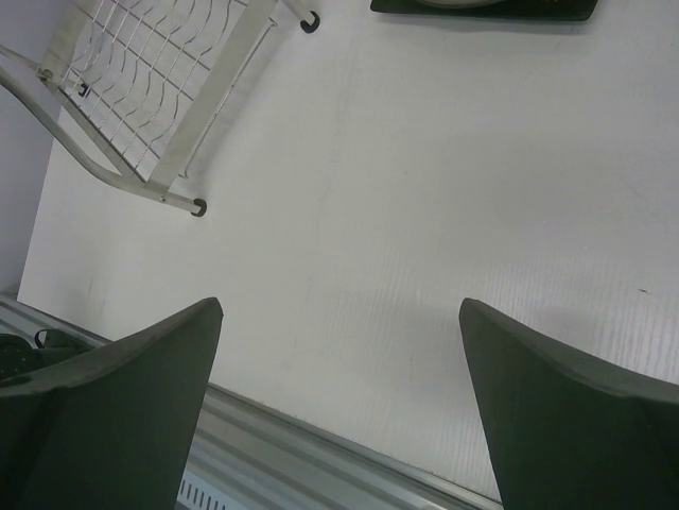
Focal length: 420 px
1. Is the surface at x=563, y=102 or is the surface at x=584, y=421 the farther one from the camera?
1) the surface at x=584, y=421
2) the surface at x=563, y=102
2
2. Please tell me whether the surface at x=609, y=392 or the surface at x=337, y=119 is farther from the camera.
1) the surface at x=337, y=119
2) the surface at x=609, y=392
1
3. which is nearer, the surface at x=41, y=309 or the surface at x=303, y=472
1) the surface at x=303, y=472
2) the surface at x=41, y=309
1
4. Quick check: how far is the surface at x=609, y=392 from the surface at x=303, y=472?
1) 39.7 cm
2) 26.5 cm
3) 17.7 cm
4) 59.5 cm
1
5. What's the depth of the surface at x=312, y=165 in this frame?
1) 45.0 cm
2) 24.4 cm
1
